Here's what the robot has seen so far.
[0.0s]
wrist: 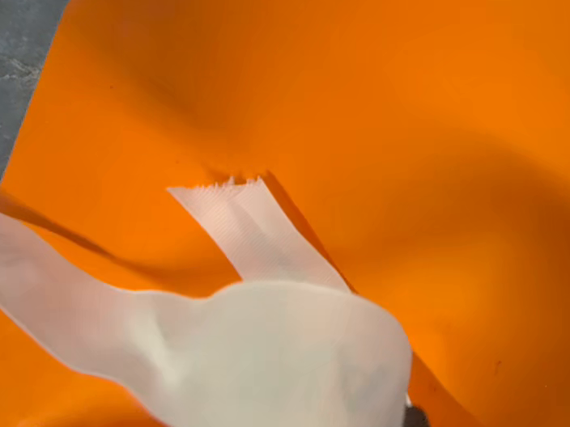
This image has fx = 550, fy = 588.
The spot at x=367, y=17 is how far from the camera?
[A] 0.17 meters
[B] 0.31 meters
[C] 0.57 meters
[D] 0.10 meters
A
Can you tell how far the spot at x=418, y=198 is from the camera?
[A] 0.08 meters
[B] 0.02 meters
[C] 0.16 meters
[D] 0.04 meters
C
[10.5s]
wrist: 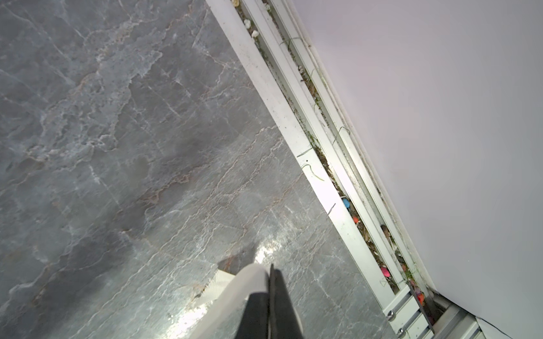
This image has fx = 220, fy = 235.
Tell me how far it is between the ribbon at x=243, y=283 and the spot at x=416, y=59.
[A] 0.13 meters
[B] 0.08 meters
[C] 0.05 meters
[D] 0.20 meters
D
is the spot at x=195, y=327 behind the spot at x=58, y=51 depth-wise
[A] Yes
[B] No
A
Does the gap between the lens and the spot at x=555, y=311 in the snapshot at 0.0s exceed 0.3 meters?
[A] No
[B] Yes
A
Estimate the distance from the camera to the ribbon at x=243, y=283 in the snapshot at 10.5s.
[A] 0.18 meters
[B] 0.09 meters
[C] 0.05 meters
A
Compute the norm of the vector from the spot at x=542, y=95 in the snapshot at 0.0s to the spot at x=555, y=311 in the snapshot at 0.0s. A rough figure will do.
0.06 meters.
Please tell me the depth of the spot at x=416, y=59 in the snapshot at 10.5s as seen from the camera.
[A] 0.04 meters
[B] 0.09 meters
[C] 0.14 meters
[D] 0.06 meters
C
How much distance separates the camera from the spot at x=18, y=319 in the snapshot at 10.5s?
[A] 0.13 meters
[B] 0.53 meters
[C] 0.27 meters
A
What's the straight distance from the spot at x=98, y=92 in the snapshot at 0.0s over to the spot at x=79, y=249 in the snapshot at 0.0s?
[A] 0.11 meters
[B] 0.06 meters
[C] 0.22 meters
B
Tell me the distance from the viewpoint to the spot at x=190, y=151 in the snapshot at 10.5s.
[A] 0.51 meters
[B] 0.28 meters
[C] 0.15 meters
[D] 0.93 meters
C
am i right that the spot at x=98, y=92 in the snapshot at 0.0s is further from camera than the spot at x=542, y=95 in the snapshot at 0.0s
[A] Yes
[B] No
A
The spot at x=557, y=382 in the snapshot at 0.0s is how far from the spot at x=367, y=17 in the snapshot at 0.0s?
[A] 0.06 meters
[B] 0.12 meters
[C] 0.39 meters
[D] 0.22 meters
B
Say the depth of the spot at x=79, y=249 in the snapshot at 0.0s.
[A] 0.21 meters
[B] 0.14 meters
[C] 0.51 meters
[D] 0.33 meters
A
